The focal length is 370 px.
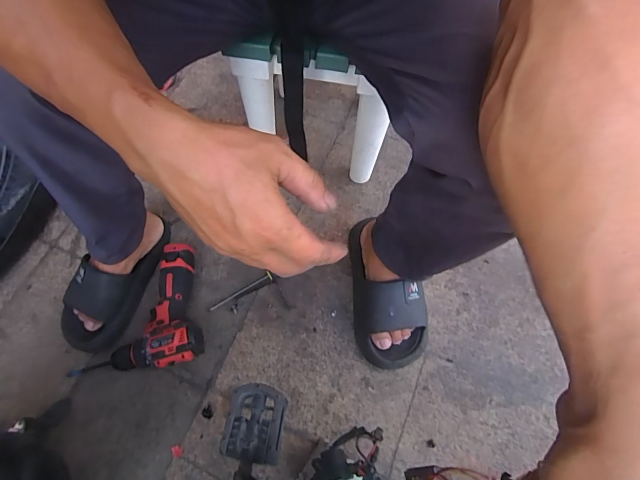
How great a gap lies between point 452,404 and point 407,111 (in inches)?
18.76

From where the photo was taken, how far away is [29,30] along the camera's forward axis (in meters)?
0.202

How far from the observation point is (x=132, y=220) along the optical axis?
532mm

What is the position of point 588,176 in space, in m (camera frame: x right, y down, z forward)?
(0.123, -0.030, 0.188)

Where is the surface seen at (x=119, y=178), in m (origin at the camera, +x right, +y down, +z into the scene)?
(-0.255, -0.078, 0.449)

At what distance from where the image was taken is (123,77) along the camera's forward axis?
0.204 meters

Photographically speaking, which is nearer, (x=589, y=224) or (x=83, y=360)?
(x=589, y=224)

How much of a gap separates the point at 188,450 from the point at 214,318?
20.0 cm

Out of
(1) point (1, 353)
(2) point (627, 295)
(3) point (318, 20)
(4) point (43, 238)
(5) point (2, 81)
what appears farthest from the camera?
(4) point (43, 238)

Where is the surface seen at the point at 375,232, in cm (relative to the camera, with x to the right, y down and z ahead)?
(8.2, -1.1, 58.5)

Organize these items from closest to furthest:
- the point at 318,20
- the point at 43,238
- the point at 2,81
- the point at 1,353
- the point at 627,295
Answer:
the point at 627,295 → the point at 2,81 → the point at 318,20 → the point at 1,353 → the point at 43,238

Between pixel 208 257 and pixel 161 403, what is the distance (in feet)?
0.841

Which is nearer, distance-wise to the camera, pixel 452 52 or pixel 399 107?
pixel 452 52

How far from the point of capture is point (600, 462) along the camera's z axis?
176 millimetres

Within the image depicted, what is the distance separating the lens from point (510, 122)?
0.684ft

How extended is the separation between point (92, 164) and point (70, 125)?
2.91 inches

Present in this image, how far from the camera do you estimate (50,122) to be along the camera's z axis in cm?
31.3

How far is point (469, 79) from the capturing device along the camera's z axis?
26.3cm

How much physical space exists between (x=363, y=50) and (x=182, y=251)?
0.428m

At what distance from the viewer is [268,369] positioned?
0.606 metres

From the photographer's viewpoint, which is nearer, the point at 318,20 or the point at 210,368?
the point at 318,20

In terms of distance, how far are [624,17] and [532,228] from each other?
0.100 m

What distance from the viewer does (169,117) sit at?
20.8 centimetres
